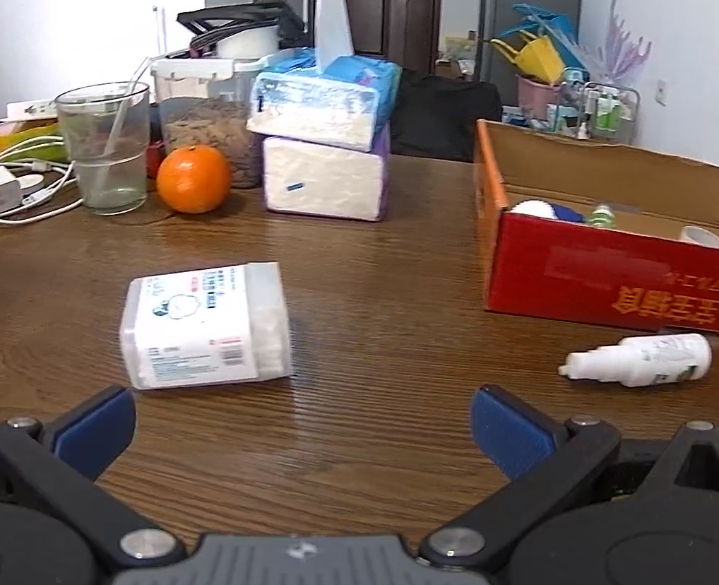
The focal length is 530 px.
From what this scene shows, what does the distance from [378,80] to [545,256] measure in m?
0.206

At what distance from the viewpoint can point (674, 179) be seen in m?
0.481

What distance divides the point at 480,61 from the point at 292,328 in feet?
9.717

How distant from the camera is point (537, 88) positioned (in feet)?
7.822

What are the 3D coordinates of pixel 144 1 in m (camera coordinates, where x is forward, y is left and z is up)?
(2.287, 1.098, 1.517)

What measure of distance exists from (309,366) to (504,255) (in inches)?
5.30

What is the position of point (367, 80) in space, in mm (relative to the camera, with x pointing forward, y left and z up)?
(399, -9, 168)

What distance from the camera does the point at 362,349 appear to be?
0.303 meters

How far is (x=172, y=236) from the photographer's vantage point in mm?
402

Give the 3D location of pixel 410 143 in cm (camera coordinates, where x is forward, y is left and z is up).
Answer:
(168.4, -17.4, 48.5)

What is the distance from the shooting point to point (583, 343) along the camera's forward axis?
31.8 centimetres

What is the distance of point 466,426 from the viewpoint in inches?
10.09

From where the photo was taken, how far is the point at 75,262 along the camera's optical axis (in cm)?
35.8

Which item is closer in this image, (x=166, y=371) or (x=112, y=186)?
(x=166, y=371)

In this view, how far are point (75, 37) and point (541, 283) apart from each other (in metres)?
3.047

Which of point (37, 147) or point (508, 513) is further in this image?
point (37, 147)

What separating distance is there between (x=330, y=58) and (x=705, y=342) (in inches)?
13.72

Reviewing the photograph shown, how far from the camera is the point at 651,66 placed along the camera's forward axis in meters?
1.668

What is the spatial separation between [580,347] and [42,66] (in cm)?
328.1

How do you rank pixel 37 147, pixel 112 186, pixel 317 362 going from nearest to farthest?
1. pixel 317 362
2. pixel 112 186
3. pixel 37 147

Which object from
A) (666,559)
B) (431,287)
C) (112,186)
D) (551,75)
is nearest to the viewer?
(666,559)

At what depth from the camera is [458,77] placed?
384.6 cm
